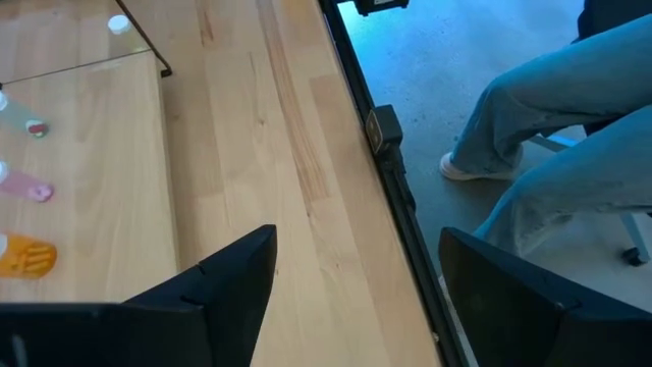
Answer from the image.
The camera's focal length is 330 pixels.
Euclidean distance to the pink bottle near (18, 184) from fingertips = 0.398 metres.
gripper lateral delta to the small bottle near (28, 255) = Left 0.301 metres.
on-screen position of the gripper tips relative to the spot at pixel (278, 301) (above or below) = Above.
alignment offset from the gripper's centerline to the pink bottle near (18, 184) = Left 0.329 metres, down 0.056 metres.
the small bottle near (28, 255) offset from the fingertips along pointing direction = 0.176 metres.
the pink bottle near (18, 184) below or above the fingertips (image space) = Above.
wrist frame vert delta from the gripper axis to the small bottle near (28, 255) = Down 0.114 metres.
